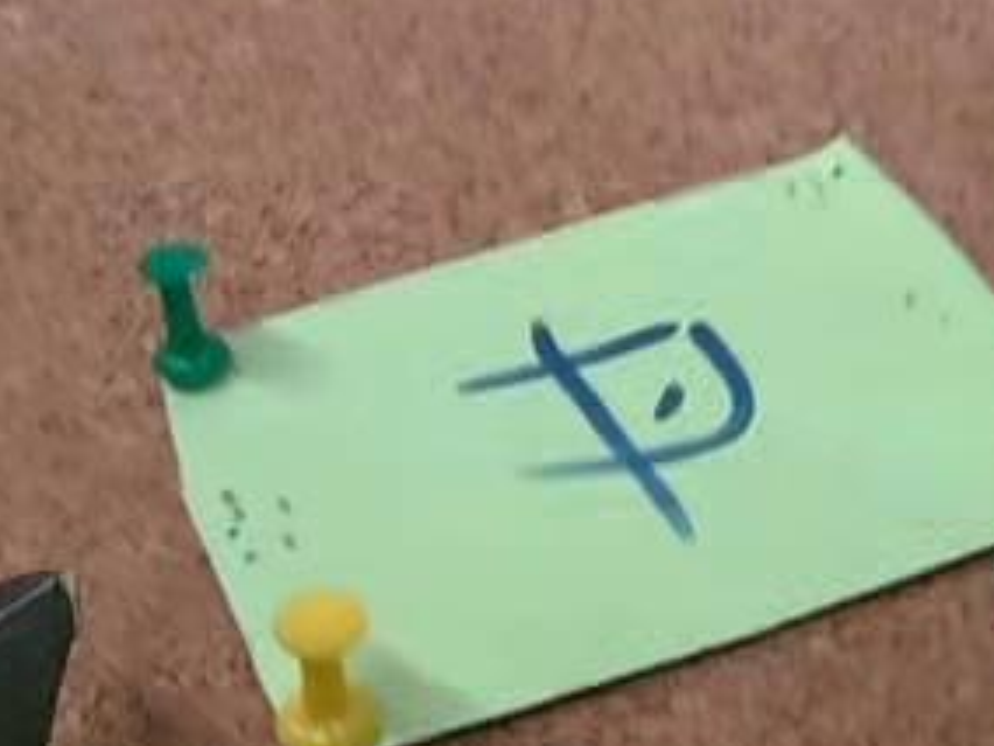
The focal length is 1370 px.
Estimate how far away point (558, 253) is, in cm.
14.0
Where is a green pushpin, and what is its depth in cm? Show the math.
Pixel: (187, 316)
Edges: (177, 244), (198, 390)
Apparent size = √((198 - 177)² + (390 - 244)²) = 148 px
Real size ≈ 1.4 cm
Distance from the camera = focal length · real size / apparent size = 1370 · 1.4 / 148 = 13.0 cm
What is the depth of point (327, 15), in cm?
17.4
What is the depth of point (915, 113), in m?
0.148
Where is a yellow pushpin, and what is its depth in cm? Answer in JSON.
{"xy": [323, 674], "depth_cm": 10.2}
